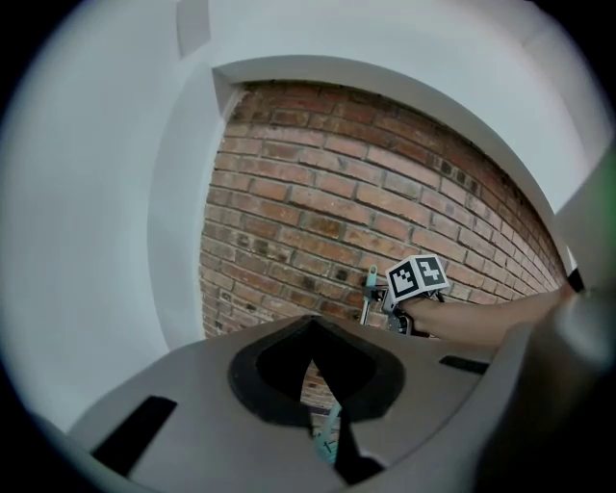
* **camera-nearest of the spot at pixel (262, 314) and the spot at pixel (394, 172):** The spot at pixel (394, 172)
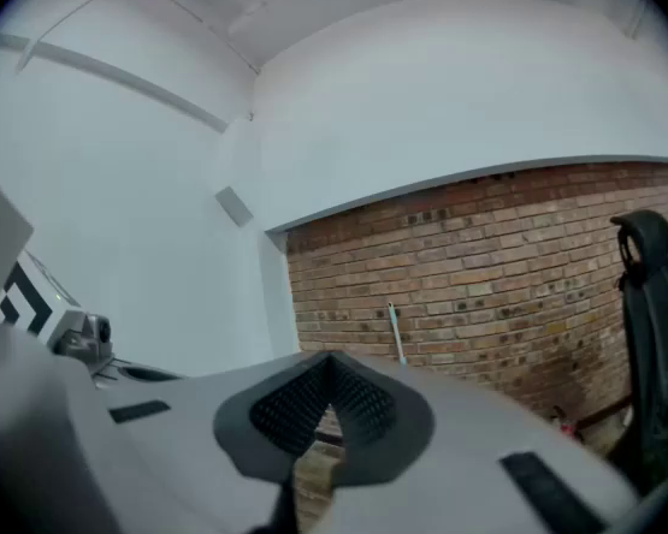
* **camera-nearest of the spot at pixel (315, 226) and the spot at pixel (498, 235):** The spot at pixel (498, 235)
